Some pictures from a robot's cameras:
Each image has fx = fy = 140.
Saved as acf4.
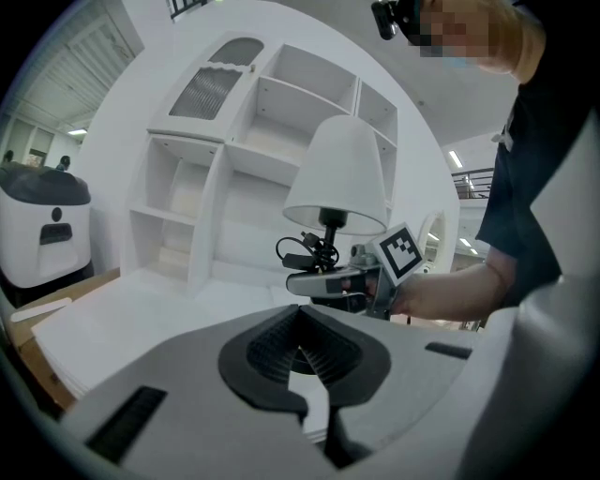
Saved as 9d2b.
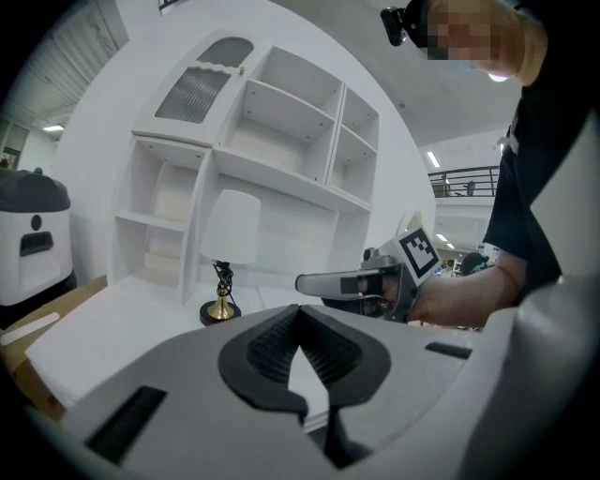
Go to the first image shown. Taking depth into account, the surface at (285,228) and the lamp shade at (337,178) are 53.6 cm apart.
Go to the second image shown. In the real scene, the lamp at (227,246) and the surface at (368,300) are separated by 30.5 cm, point to point.
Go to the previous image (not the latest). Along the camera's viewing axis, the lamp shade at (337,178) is 15.8 cm out.
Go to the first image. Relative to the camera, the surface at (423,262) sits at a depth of 15.9 cm.
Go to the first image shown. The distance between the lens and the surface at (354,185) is 15.5 cm.
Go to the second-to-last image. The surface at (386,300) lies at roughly 15.6 cm from the camera.
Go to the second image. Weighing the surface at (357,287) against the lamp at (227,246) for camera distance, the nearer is the surface at (357,287).
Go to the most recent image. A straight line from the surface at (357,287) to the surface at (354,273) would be 1.8 cm long.
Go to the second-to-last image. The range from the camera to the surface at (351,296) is 18.3 cm.
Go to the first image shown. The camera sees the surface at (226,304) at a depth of 42.8 cm.
